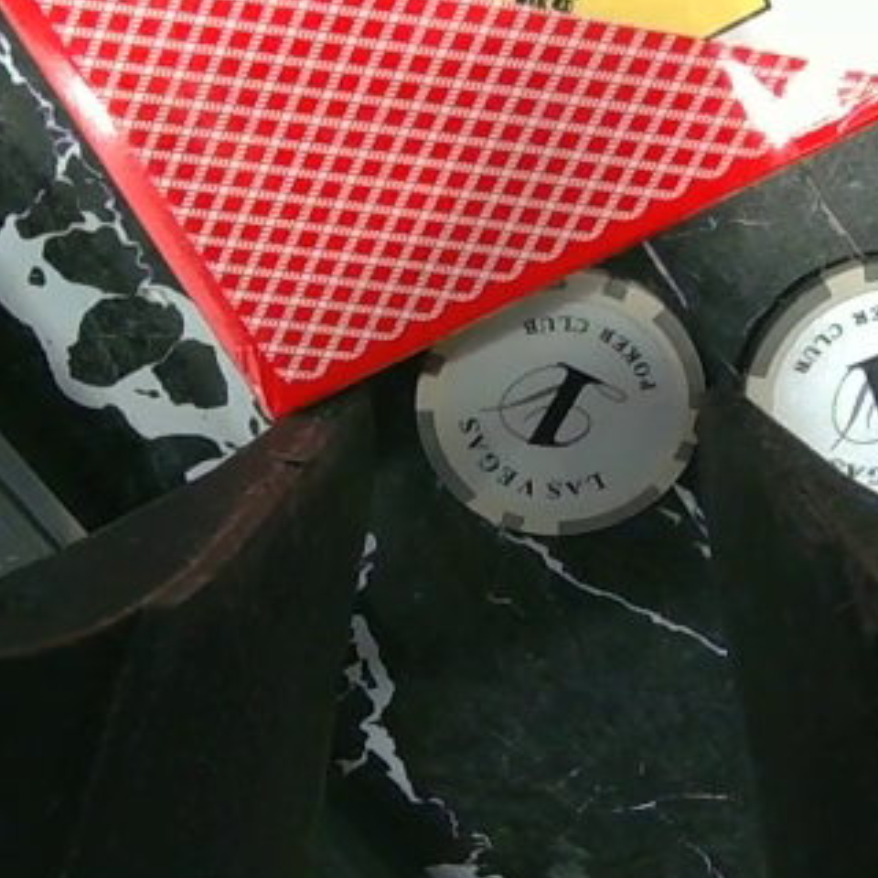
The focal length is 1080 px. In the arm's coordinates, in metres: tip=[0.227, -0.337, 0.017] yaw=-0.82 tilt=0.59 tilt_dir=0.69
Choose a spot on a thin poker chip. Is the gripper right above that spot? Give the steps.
Thin poker chip: at (558, 410)
Spot straight below the gripper: (534, 414)
Error right in the image: about 0.004 m
Error up in the image: about 0.001 m
Image right, in the arm's axes = (cos(yaw), sin(yaw)) = (cos(-0.82), sin(-0.82)) = (0.682, -0.731)
Image up, in the arm's axes = (-sin(yaw), cos(yaw)) = (0.731, 0.682)
Move = error right * image right + error up * image up = 0.004 * (0.682, -0.731) + 0.001 * (0.731, 0.682) = (0.003, -0.002) m
Goal = tip + move = (0.227, -0.337) + (0.003, -0.002) = (0.230, -0.339) m
Distance to move = sqrt(0.003^2 + (-0.002)^2) = 0.004 m
Lined up (within 0.02 m)? 0.004 < 0.02, so yes
